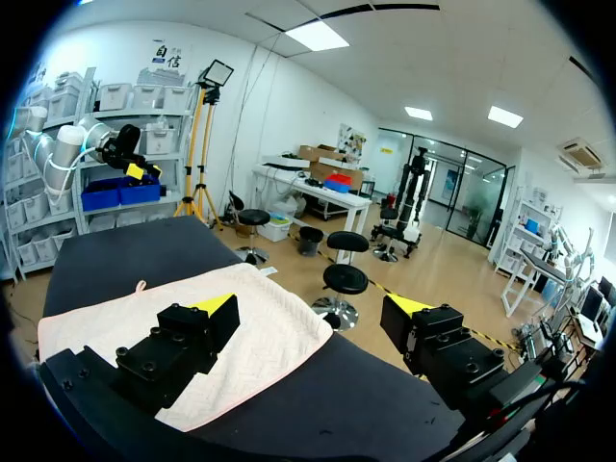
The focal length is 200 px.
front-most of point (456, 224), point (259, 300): point (259, 300)
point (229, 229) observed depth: 233 cm
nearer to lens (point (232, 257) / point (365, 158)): point (232, 257)
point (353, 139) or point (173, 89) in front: point (173, 89)
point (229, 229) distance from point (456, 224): 456 cm
